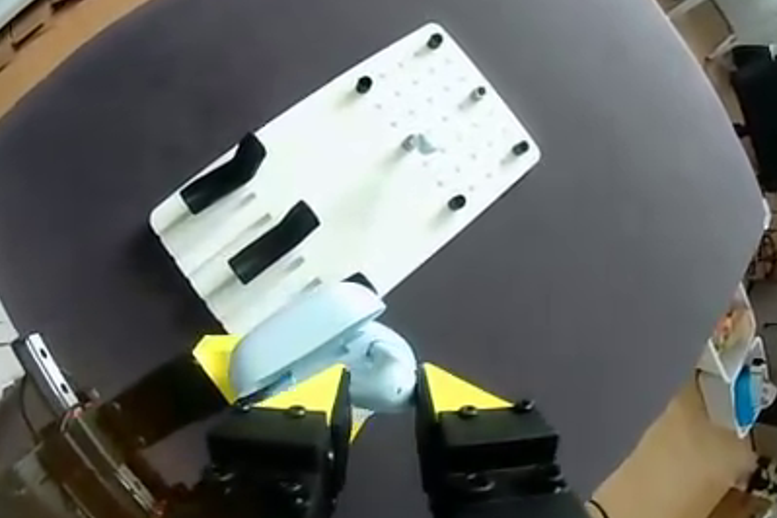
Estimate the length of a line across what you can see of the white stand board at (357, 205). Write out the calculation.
Actual size ≈ 15.8 cm
Edges: (291, 110), (406, 276)
Size in the image = sqrt((406 - 291)^2 + (276 - 110)^2) = 202 px
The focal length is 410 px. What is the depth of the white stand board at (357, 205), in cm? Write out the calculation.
Depth = focal length * actual size / size in the image = 410 * 15.8 / 202 = 32.1 cm
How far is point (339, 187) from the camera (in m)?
0.309
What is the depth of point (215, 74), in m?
0.303
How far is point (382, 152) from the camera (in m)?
0.321
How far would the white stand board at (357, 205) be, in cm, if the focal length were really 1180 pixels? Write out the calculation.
Depth = focal length * actual size / size in the image = 1180 * 15.8 / 202 = 92.3 cm
